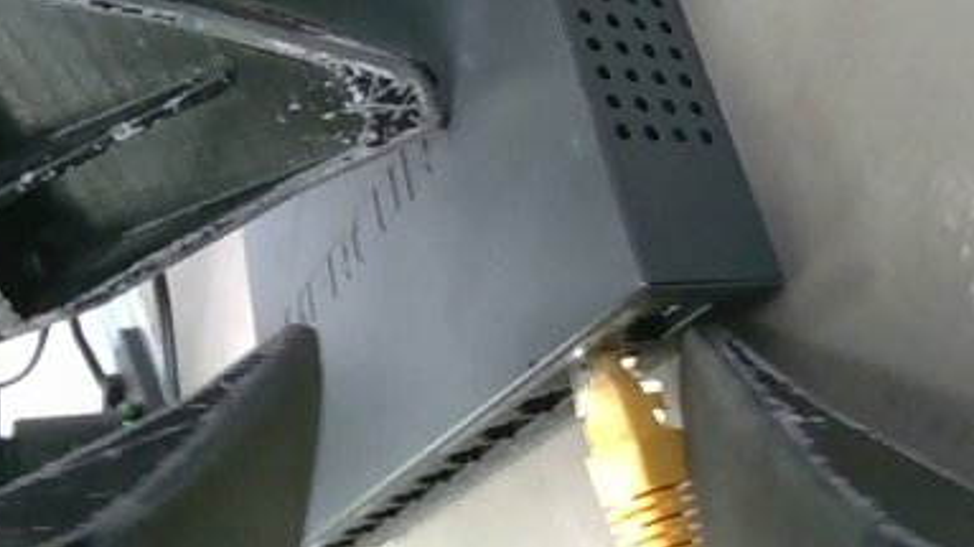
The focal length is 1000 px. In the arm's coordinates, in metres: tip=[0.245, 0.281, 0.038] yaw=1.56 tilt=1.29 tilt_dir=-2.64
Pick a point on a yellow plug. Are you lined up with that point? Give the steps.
Yellow plug: pixel (639, 454)
Going straight down, the gripper lands at: (516, 344)
Offset right in the image ≈ 0.014 m
Offset up in the image ≈ -0.015 m
Image right, in the arm's axes = (cos(yaw), sin(yaw)) = (cos(1.56), sin(1.56)) = (0.011, 1.000)
Image up, in the arm's axes = (-sin(yaw), cos(yaw)) = (-1.000, 0.011)
Move = offset right · image right + offset up · image up = 0.014 · (0.011, 1.000) + (-0.015) · (-1.000, 0.011) = (0.015, 0.014) m
New position = tip + move = (0.245, 0.281) + (0.015, 0.014) = (0.260, 0.295) m
Length of the move = √(0.015² + 0.014²) = 0.021 m
Lined up (within 0.02 m)? 0.021 ≥ 0.02, so no
